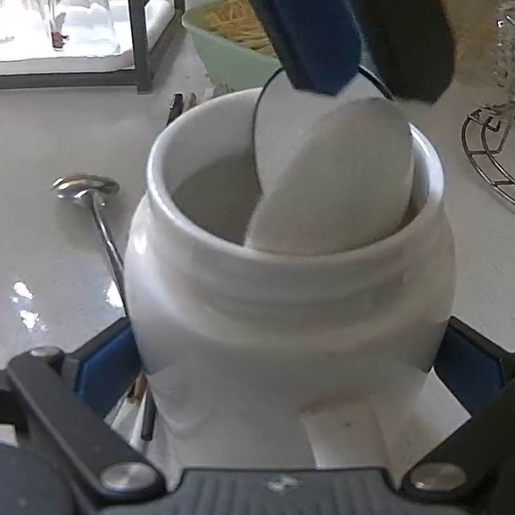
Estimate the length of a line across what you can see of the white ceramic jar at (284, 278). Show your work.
Real size ≈ 6.6 cm
Endpoints: (126, 278), (454, 278)
Size in the image = 454 - 126 = 328 px
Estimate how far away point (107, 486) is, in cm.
5.2
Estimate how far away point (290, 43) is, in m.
0.10
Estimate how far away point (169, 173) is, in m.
0.11
